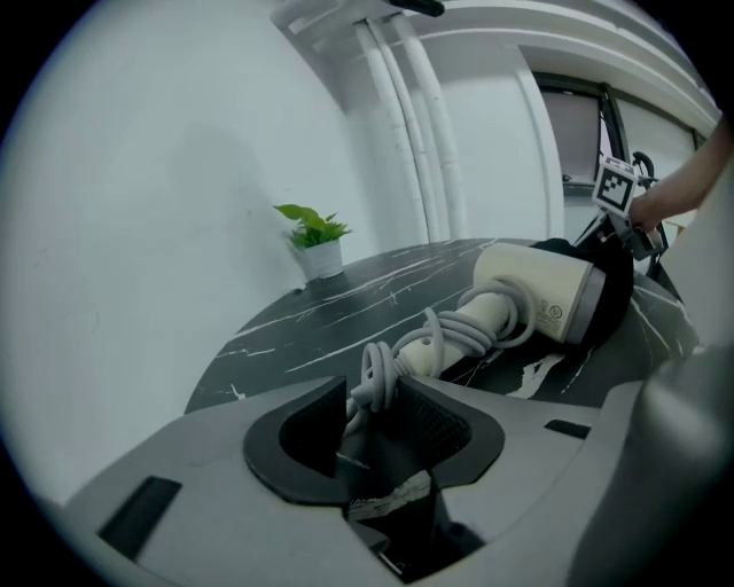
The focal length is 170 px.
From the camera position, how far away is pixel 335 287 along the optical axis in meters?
0.393

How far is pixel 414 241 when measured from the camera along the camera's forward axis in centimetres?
81.0

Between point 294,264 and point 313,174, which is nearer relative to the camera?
point 294,264

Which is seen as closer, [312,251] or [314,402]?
[314,402]

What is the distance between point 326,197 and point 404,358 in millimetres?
691

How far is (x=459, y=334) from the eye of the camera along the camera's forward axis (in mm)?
100

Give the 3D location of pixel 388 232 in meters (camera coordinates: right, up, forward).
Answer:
(0.103, 0.358, 0.987)

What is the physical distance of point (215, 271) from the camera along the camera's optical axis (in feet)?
0.894

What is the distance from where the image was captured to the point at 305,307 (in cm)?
32.2

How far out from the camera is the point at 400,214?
846 millimetres

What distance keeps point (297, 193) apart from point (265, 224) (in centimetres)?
17.6

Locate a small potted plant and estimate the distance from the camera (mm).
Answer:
(313, 241), 440 mm

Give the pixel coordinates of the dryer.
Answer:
(537, 295)

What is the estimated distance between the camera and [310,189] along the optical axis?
1.756ft

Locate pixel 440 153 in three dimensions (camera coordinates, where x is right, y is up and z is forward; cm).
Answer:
(29.5, 58.9, 58.4)

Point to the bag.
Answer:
[616,288]

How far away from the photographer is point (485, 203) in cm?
74.4

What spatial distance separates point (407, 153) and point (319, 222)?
1.770 ft

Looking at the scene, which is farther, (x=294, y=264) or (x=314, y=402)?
(x=294, y=264)

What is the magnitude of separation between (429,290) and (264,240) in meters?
0.398
